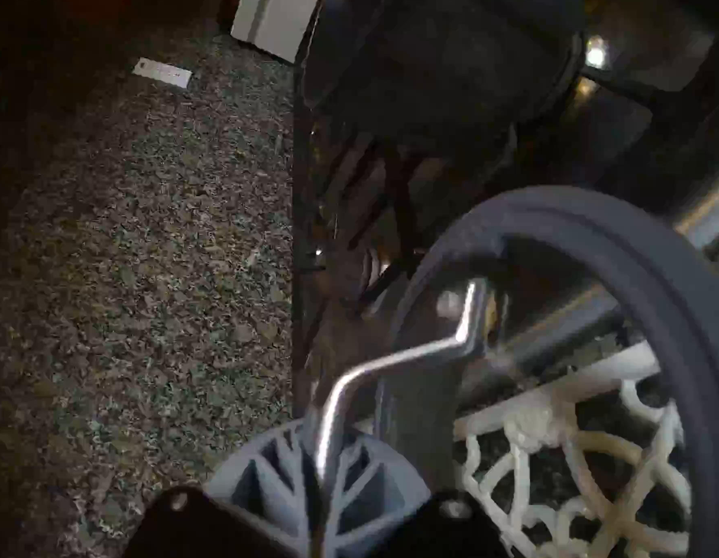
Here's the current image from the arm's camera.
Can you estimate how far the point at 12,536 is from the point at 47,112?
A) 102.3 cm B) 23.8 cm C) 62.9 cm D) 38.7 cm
C) 62.9 cm

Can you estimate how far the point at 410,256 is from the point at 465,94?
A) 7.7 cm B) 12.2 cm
B) 12.2 cm

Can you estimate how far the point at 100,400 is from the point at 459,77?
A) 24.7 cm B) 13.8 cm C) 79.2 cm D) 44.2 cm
D) 44.2 cm

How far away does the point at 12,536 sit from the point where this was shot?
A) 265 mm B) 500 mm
A) 265 mm

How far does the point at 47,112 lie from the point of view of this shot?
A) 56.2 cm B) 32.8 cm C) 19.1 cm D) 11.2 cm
A) 56.2 cm

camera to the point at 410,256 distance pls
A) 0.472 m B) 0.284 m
B) 0.284 m

